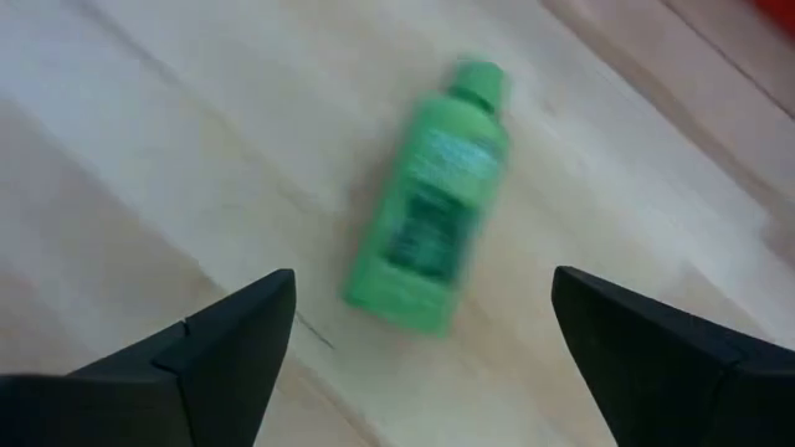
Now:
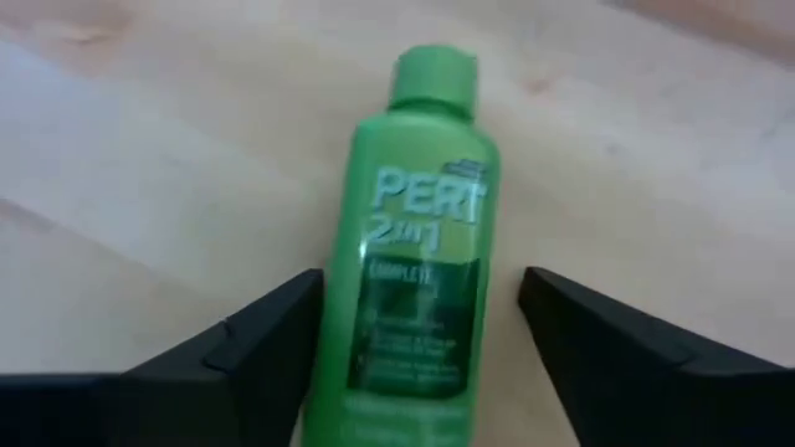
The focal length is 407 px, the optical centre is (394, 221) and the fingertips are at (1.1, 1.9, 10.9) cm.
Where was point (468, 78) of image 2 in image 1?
[498, 84]
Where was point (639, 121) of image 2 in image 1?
[605, 153]
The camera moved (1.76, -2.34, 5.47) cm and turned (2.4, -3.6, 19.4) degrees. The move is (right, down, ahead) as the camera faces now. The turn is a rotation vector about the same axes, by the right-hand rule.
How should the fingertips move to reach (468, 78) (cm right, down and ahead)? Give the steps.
Match in image 1: (498, 84)
Lens distortion: small
With the camera's turn undone = (498, 84) rotated by (-2.4, 3.6, -19.4) degrees = (474, 70)
Parallax in y = 70 - 78 = -8 px, too small to triangulate
Estimated depth ≈ 8.9 cm
Right of the camera = (x - centre x) × depth / focal length = (468 - 394) × 8.9 / 407 = 1.6 cm
Down from the camera = (y - centre y) × depth / focal length = (78 - 221) × 8.9 / 407 = -3.1 cm
From the fingertips = (right, down, depth) - fingertips = (1.6, -3.1, 8.9) - (1.1, 1.9, 10.9) = (0.5, -5.0, -2.0) cm
Would the fingertips close on that exact spot? no
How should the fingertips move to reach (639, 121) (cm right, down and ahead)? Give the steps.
Match in image 1: (605, 153)
Lens distortion: small
With the camera's turn undone = (605, 153) rotated by (-2.4, 3.6, -19.4) degrees = (603, 96)
Parallax in x = 603 - 639 = -36 px
Pixels from centre = 603 - 394 = 209 px
Depth = (focal length × move right - pixels from centre × move ahead) / parallax = (407 × 1.76 - 209 × 5.47) / (-36) = (716.32 - 1143.23) / (-36) = -426.91 / (-36) = 11.9 cm
Right of the camera = (x - centre x) × depth / focal length = (639 - 394) × 11.9 / 407 = 7.2 cm
Down from the camera = (y - centre y) × depth / focal length = (121 - 221) × 11.9 / 407 = -2.9 cm
From the fingertips = (right, down, depth) - fingertips = (7.2, -2.9, 11.9) - (1.1, 1.9, 10.9) = (6.1, -4.8, 1.0) cm
Would the fingertips close on that exact spot? no
